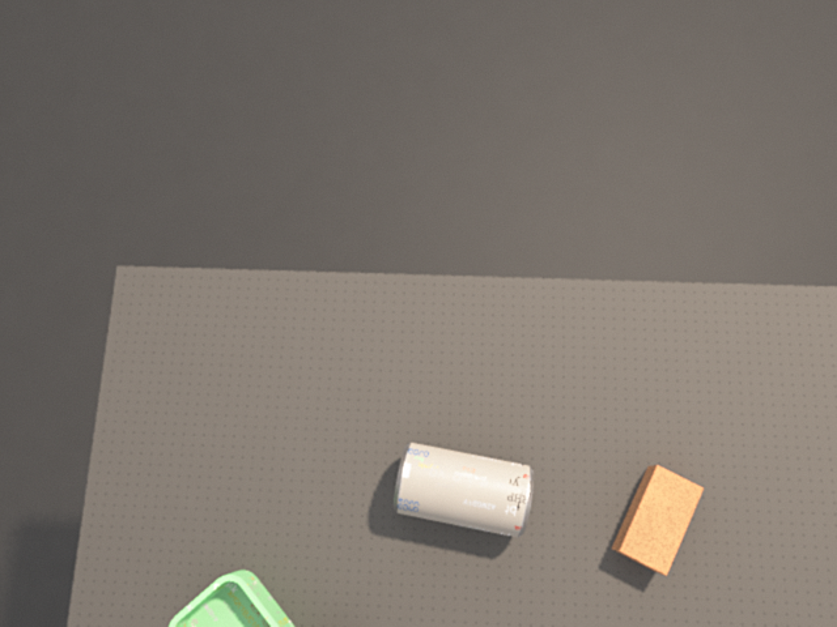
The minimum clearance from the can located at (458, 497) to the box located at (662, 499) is 88 mm.
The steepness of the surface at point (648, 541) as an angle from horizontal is 0 deg.
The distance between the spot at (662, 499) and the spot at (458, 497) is 191 mm.
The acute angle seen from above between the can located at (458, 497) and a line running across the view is 11 deg.
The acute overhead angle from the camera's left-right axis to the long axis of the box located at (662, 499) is 63 deg.
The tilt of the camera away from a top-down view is 14 deg.
